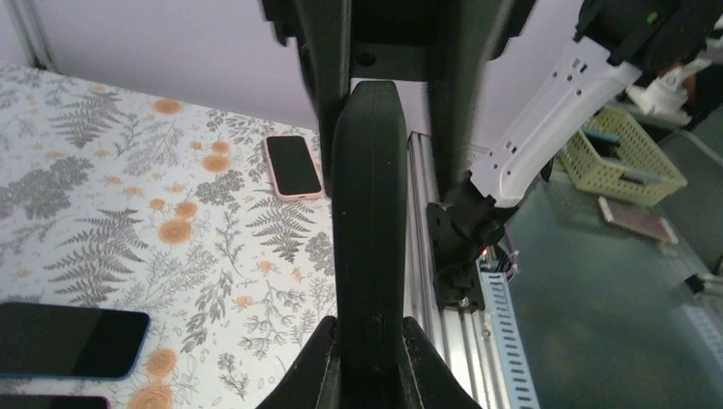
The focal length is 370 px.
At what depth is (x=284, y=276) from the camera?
49.0 centimetres

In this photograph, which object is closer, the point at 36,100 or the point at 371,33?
the point at 371,33

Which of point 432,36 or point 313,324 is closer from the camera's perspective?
point 432,36

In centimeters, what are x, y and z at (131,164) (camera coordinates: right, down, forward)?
(-35.0, -6.0, 55.4)

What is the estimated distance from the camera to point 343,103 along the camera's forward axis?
0.10 meters

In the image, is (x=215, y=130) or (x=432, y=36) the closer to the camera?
(x=432, y=36)

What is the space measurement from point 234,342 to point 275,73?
1.636 ft

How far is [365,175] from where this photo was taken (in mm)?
66

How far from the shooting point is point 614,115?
3.199 feet

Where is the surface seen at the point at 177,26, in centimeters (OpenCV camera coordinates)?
(-32.8, -31.2, 64.7)

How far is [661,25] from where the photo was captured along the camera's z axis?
311mm

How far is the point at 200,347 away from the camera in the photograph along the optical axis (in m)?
0.41

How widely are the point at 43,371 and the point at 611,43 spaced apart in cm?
62.2

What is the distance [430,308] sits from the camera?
508 mm

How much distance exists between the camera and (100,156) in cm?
54.9

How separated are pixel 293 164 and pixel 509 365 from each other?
1.446 feet

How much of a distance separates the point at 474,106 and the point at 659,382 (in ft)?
2.08
